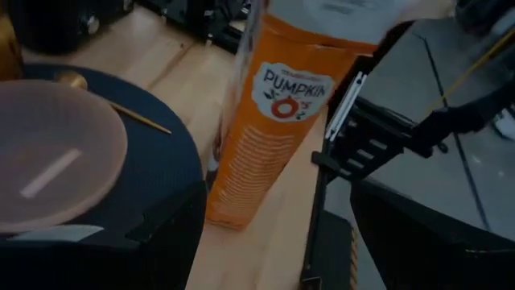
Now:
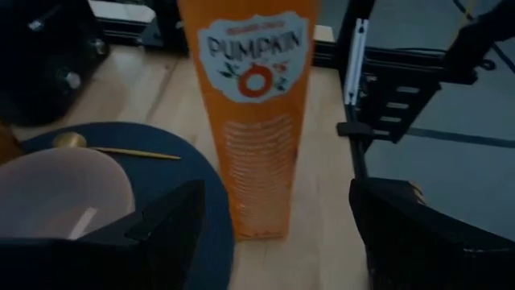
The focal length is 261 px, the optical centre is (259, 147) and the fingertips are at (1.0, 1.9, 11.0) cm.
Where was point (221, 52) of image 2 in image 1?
[272, 81]
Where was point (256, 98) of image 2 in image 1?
[279, 118]
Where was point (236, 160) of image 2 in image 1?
[239, 155]
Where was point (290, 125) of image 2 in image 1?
[291, 144]
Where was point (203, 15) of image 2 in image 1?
[272, 56]
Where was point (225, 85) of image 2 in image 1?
[262, 102]
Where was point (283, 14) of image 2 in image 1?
[324, 75]
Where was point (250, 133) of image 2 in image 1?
[262, 139]
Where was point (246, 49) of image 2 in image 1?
[290, 86]
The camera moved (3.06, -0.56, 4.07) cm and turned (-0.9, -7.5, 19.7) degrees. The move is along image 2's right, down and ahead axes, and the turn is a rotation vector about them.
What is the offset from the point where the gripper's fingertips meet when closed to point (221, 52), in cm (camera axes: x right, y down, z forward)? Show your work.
Match in image 1: (272, 81)
Lens distortion: small
Corrected for the turn = (272, 81) rotated by (0.9, 7.5, -19.7) degrees = (282, 70)
Shift in x = 282 - 221 = 61 px
Pixels from centre = 282 - 259 = 23 px
Depth = (focal length * move right - pixels from centre * move ahead) / shift = (261 * 3.06 - 23 * 4.07) / 61 = (798.66 - 93.61) / 61 = 705.05 / 61 = 11.6 cm
Right of the camera = (x - centre x) * depth / focal length = (221 - 259) * 11.6 / 261 = -1.7 cm
Down from the camera = (y - centre y) * depth / focal length = (52 - 147) * 11.6 / 261 = -4.2 cm
From the fingertips = (right, down, depth) - fingertips = (-1.7, -4.2, 11.6) - (1.0, 1.9, 11.0) = (-2.7, -6.1, 0.6) cm
Between the fingers? no
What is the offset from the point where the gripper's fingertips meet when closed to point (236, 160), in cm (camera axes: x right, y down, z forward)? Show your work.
Match in image 1: (239, 155)
Lens distortion: small
Corrected for the turn = (239, 155) rotated by (0.9, 7.5, -19.7) degrees = (276, 151)
Shift in x = 276 - 236 = 40 px
Pixels from centre = 276 - 259 = 17 px
Depth = (focal length * move right - pixels from centre * move ahead) / shift = (261 * 3.06 - 17 * 4.07) / 40 = (798.66 - 69.19) / 40 = 729.47 / 40 = 18.2 cm
Right of the camera = (x - centre x) * depth / focal length = (236 - 259) * 18.2 / 261 = -1.6 cm
Down from the camera = (y - centre y) * depth / focal length = (160 - 147) * 18.2 / 261 = 0.9 cm
From the fingertips = (right, down, depth) - fingertips = (-1.6, 0.9, 18.2) - (1.0, 1.9, 11.0) = (-2.6, -1.0, 7.2) cm
Between the fingers? no
